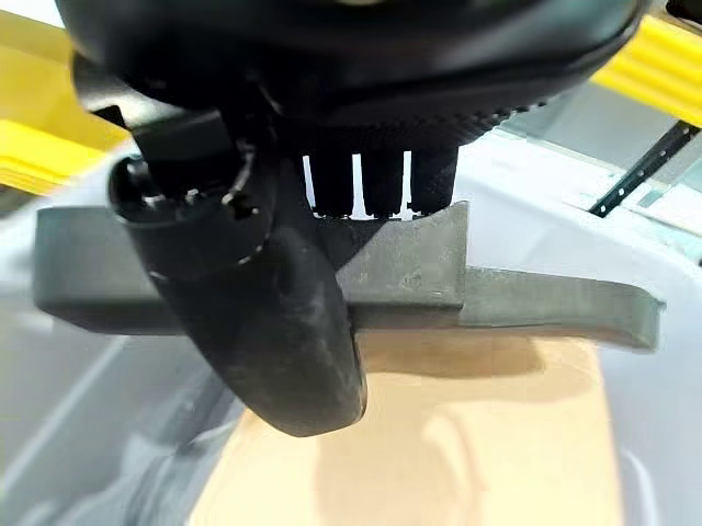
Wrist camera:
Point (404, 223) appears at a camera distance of 8.0 cm.
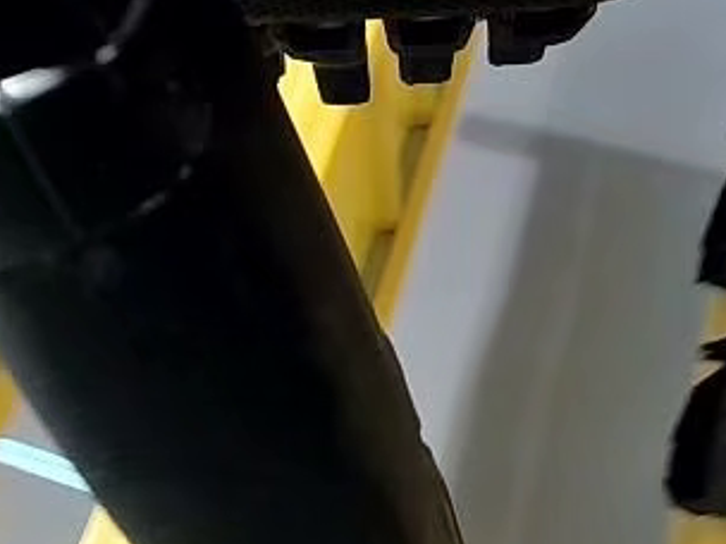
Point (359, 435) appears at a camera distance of 7.2 cm.
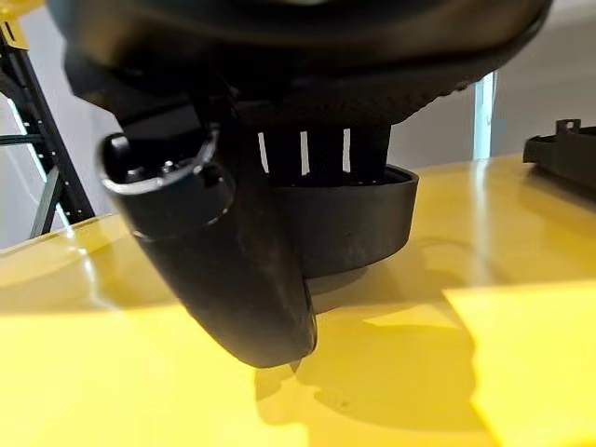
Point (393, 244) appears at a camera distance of 10.2 cm.
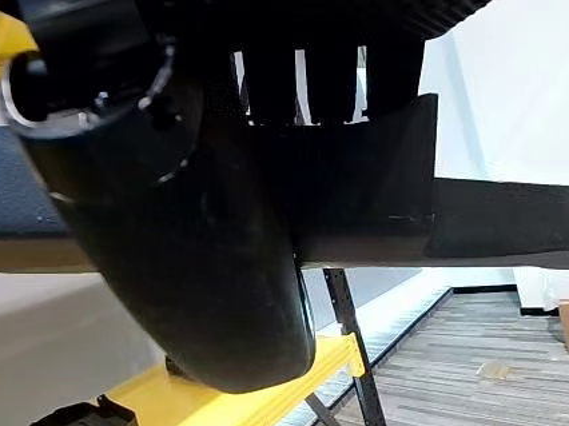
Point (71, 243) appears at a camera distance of 7.7 cm.
